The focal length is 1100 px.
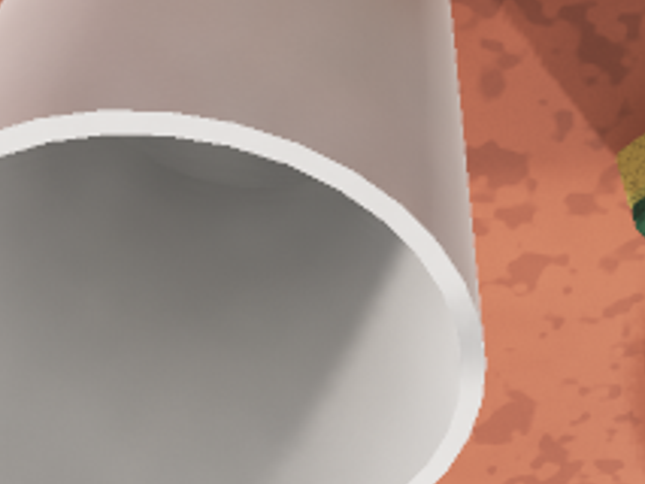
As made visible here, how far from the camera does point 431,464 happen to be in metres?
0.15

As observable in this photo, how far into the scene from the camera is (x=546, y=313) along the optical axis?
0.26 metres

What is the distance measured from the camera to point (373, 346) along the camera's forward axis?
184 millimetres

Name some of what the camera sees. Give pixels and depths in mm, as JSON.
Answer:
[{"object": "mug", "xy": [177, 267], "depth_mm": 214}]

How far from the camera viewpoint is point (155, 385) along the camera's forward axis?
0.19 metres

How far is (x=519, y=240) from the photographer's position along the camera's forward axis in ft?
0.81
